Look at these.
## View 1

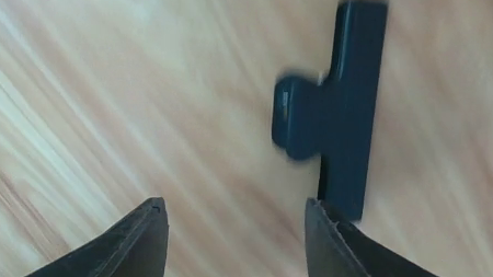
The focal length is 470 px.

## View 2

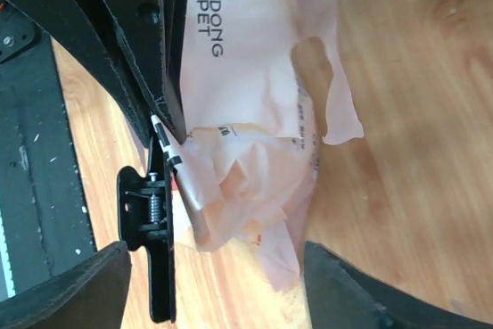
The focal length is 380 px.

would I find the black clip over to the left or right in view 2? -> Left
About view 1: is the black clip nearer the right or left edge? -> Right
